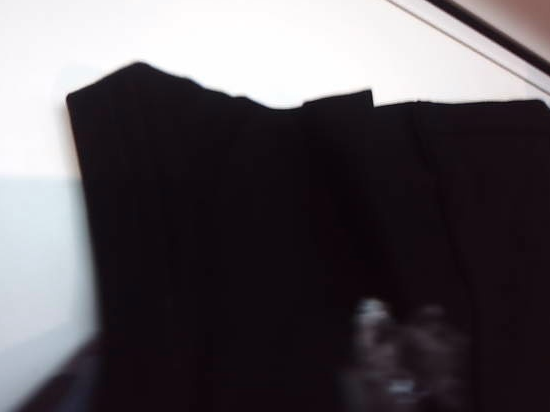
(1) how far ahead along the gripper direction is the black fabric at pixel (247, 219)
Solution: 59 mm
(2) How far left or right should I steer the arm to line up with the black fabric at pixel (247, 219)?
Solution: 4 mm to the right
